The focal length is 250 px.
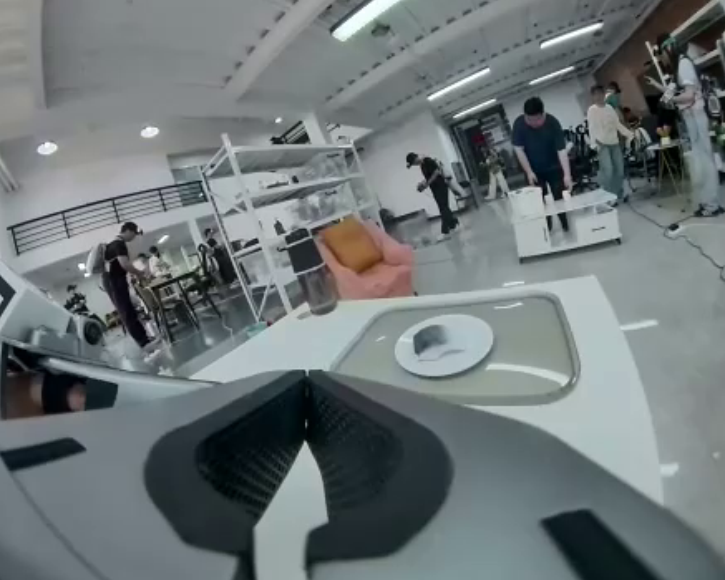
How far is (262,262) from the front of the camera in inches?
86.52

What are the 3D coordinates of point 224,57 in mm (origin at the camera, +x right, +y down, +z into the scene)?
(-1266, -2272, 1560)

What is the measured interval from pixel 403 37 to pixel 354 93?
1183 mm

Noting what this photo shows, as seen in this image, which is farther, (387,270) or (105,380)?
(387,270)

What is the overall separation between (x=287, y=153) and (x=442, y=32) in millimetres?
2737

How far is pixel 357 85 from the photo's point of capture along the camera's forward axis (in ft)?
10.29

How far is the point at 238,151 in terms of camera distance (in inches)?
68.69

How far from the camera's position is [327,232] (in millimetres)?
2200

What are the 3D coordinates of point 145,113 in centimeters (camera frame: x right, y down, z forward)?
(-221.1, -179.5, 157.4)

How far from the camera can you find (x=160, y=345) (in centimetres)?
260.0

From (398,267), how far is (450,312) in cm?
151.6

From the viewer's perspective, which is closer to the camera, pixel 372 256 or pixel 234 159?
pixel 234 159

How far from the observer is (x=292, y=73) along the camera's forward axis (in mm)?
2353

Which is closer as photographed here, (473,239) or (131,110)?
(131,110)

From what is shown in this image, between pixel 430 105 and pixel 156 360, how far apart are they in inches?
260.91

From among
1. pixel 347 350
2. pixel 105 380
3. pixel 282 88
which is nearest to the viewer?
pixel 105 380

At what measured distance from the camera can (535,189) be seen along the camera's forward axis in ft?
6.76

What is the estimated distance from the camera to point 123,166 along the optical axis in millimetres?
4655

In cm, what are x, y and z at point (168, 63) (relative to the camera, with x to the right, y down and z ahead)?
(-169.4, -203.4, 126.1)

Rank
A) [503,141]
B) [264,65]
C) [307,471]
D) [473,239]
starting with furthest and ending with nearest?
[503,141]
[473,239]
[264,65]
[307,471]

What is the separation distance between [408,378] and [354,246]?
191.1 cm

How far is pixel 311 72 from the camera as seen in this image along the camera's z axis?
8.078 feet

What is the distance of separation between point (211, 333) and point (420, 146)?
5442 millimetres
